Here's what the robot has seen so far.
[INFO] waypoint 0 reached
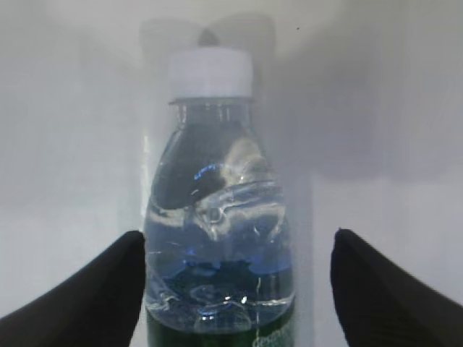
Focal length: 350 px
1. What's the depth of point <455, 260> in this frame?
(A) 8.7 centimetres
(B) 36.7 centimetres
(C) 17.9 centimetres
(C) 17.9 centimetres
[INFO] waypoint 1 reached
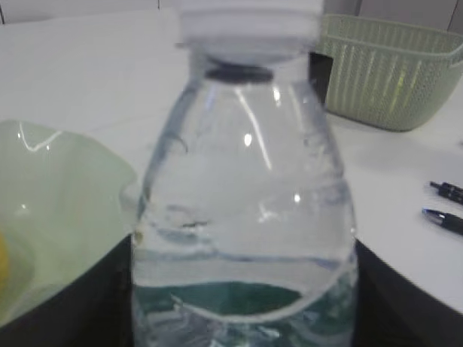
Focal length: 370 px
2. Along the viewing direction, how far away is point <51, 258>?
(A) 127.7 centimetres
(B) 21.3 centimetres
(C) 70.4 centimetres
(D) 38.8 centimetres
(B) 21.3 centimetres
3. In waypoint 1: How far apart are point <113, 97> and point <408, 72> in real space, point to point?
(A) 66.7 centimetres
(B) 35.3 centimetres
(B) 35.3 centimetres
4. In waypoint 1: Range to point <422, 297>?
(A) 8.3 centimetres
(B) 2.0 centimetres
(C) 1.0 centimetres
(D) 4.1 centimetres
(A) 8.3 centimetres
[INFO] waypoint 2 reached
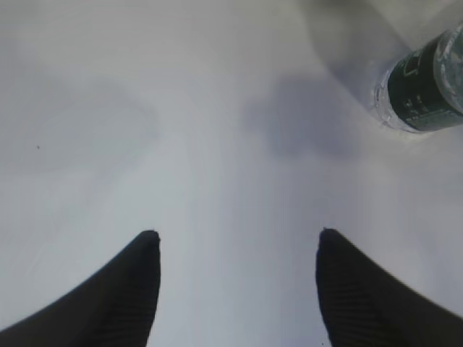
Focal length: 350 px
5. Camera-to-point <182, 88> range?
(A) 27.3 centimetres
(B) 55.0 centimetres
(A) 27.3 centimetres
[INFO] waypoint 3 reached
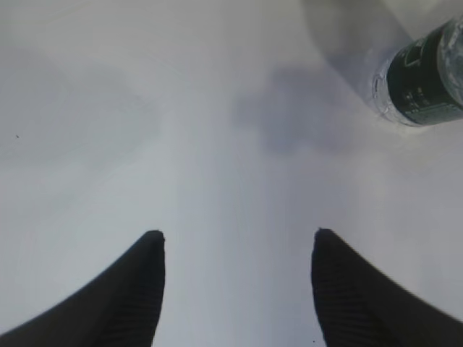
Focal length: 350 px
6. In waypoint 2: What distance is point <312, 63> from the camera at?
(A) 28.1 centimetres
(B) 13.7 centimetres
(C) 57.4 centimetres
(A) 28.1 centimetres
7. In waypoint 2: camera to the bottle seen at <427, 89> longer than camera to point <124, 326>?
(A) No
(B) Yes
(B) Yes
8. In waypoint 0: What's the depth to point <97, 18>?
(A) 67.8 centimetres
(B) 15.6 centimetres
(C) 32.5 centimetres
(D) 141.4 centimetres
(B) 15.6 centimetres
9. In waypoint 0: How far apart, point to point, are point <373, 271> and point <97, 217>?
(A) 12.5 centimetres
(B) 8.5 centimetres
(A) 12.5 centimetres
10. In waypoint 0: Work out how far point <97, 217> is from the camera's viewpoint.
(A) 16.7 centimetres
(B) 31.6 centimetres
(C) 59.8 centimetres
(A) 16.7 centimetres
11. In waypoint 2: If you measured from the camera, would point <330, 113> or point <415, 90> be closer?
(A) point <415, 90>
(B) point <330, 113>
(A) point <415, 90>
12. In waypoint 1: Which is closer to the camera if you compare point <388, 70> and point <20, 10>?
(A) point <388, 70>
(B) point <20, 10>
(A) point <388, 70>
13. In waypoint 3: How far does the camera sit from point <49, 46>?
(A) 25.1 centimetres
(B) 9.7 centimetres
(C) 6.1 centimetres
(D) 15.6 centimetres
(A) 25.1 centimetres
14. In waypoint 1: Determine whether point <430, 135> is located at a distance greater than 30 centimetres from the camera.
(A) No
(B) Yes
(B) Yes
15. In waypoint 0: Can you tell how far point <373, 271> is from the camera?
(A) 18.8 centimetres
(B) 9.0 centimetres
(B) 9.0 centimetres
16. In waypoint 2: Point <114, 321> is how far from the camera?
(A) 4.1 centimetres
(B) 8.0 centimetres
(B) 8.0 centimetres
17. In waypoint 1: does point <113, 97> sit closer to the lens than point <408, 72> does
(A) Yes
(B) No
(B) No
